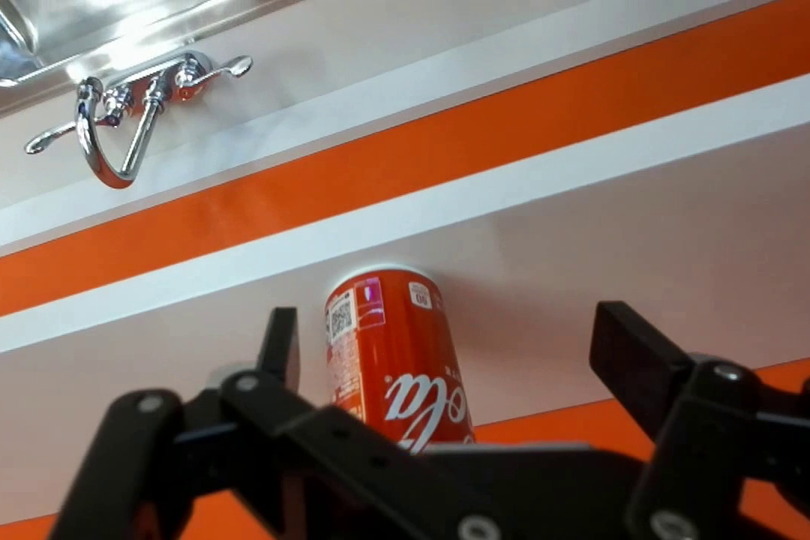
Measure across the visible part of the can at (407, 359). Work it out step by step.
Actual size ≈ 5.5 cm
Edges: (330, 377), (454, 349)
Apparent size = √((454 - 330)² + (377 - 349)²) = 127 px
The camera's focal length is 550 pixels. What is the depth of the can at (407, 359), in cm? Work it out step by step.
Distance = focal length · actual size / apparent size = 550 · 5.5 / 127 = 23.8 cm
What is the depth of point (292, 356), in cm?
13.7
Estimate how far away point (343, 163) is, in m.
0.646
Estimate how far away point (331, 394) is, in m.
0.232
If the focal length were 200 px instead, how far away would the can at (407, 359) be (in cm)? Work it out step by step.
Distance = focal length · actual size / apparent size = 200 · 5.5 / 127 = 8.7 cm
